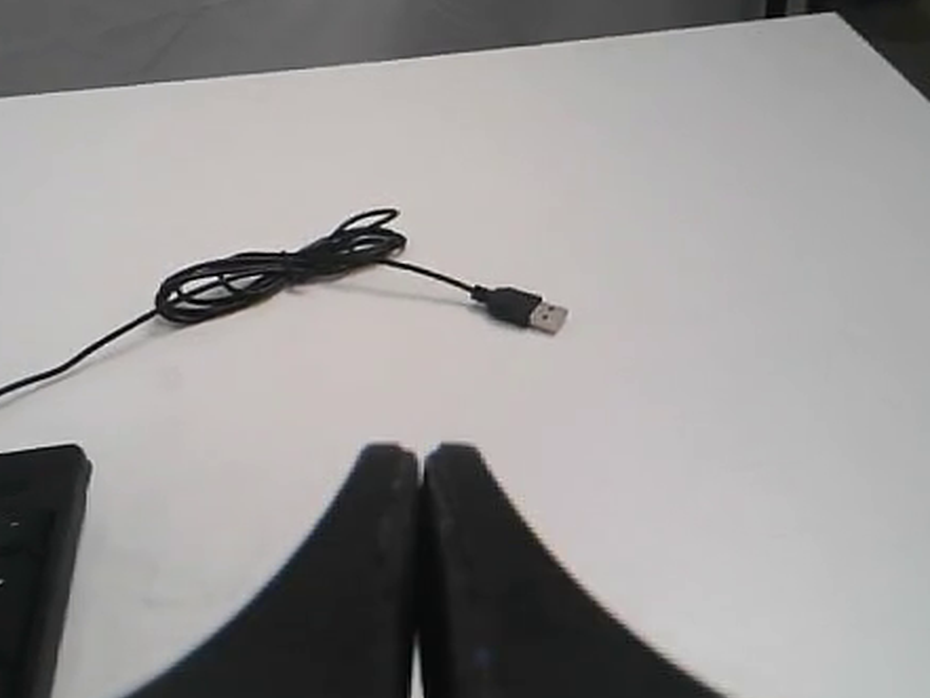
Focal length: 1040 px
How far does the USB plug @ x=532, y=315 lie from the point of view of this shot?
Somewhere near 43.2cm.
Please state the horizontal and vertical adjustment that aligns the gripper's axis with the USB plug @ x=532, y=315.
Move 5.5cm right and 9.0cm down.
